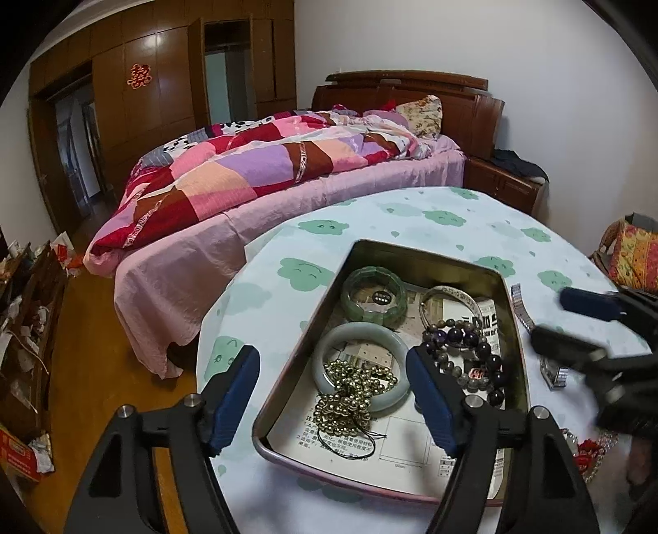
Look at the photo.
Where along the depth axis is point 419,324, counting from the camera, in centimetres? Number only. 21.2
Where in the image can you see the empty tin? not in the image
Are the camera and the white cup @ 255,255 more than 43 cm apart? no white cup in view
Find a rectangular metal tin and give the pixel. 499,291
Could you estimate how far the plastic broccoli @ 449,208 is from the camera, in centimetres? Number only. not in view
